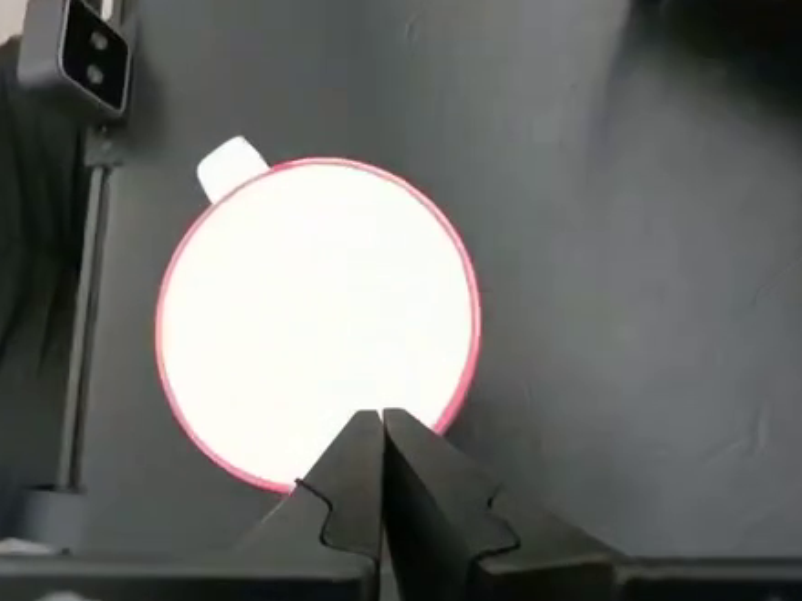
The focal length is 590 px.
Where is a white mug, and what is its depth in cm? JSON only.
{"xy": [320, 304], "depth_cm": 14.7}
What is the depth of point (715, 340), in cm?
21.4
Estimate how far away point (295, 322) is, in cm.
14.8
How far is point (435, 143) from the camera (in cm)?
25.7
